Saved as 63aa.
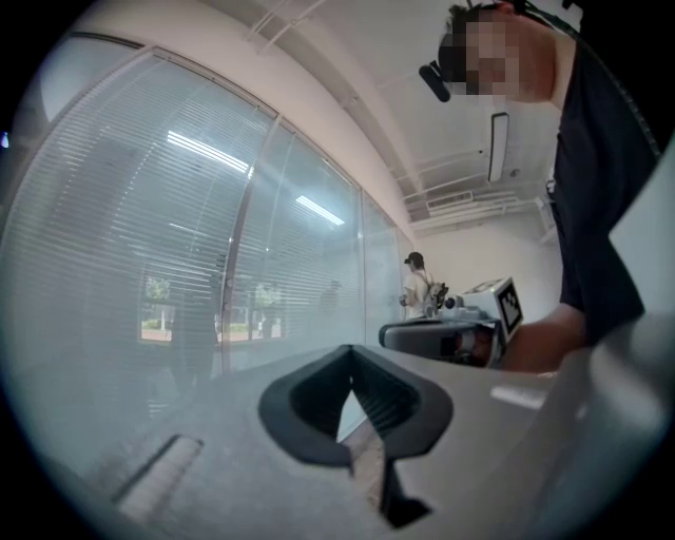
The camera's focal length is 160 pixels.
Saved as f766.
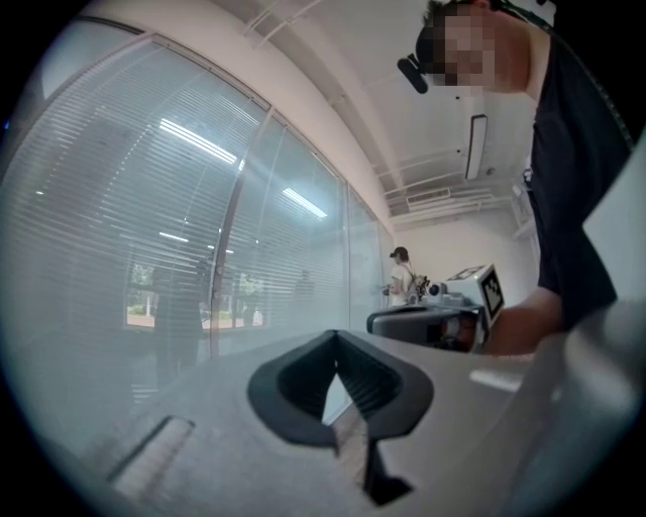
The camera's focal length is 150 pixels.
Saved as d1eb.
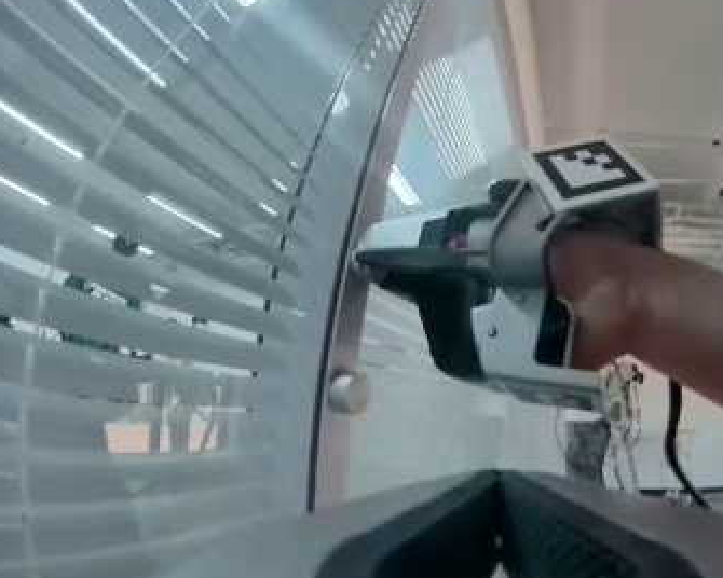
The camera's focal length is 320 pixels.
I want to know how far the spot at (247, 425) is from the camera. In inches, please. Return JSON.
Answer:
{"result_in": 7.8}
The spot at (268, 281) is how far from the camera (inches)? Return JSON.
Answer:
{"result_in": 8.6}
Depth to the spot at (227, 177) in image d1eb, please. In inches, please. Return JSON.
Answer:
{"result_in": 7.7}
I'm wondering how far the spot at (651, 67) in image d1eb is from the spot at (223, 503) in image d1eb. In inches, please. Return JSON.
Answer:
{"result_in": 118.1}
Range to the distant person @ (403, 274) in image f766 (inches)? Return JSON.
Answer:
{"result_in": 67.8}
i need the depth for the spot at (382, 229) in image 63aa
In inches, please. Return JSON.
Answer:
{"result_in": 75.9}
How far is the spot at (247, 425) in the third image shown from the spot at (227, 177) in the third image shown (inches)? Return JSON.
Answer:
{"result_in": 5.7}
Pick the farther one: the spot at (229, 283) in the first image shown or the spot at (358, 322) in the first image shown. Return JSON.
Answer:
{"result": "spot at (358, 322) in the first image shown"}
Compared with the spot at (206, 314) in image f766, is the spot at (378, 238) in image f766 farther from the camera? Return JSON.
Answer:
{"result": true}
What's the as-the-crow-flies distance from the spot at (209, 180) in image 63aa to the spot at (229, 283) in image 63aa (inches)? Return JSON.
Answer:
{"result_in": 18.3}
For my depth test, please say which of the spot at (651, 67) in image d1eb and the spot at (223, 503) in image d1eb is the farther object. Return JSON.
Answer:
{"result": "spot at (651, 67) in image d1eb"}
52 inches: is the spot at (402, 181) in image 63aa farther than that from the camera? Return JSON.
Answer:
{"result": true}
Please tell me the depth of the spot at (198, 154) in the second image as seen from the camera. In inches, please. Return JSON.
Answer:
{"result_in": 18.5}
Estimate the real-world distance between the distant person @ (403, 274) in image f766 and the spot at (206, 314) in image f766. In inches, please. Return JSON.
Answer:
{"result_in": 73.4}
